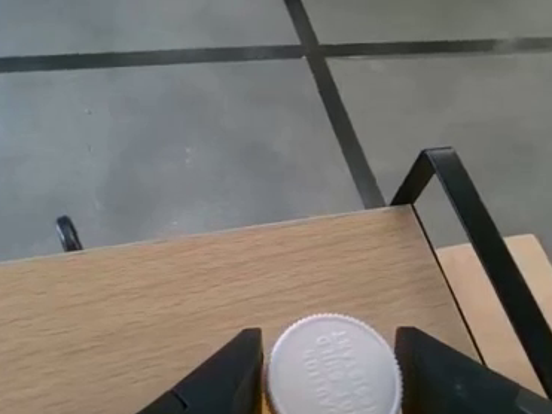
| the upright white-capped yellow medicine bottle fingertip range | 20 mm |
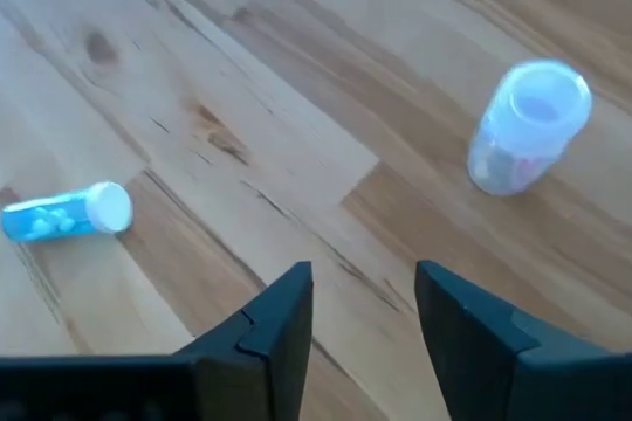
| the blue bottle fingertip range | 183 mm |
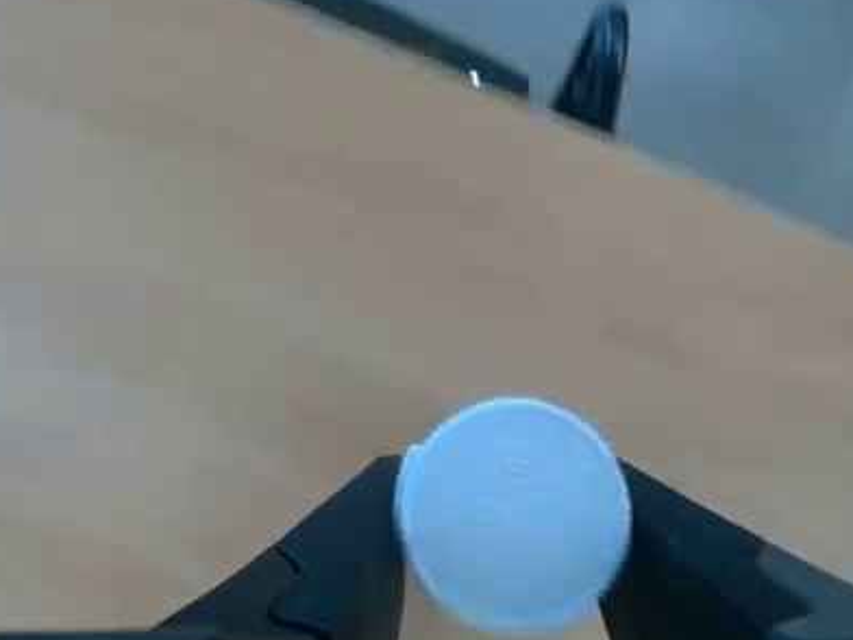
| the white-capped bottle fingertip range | 27 mm |
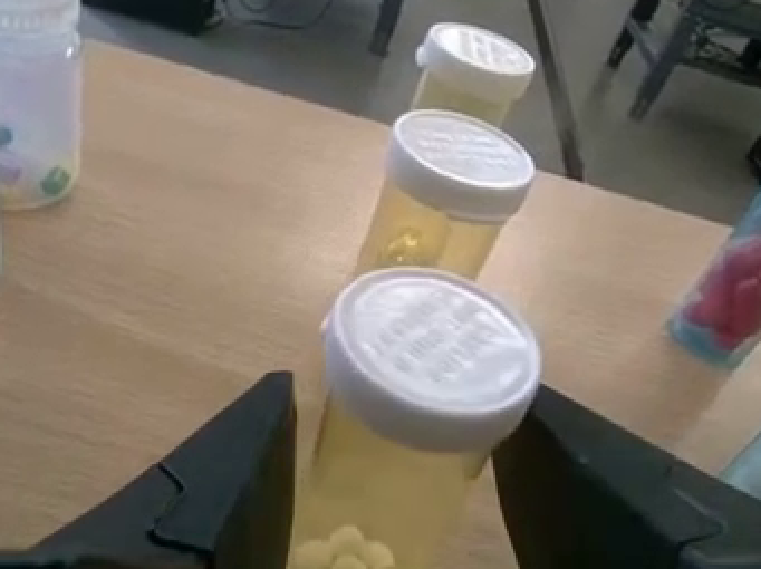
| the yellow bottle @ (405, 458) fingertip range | 30 mm |
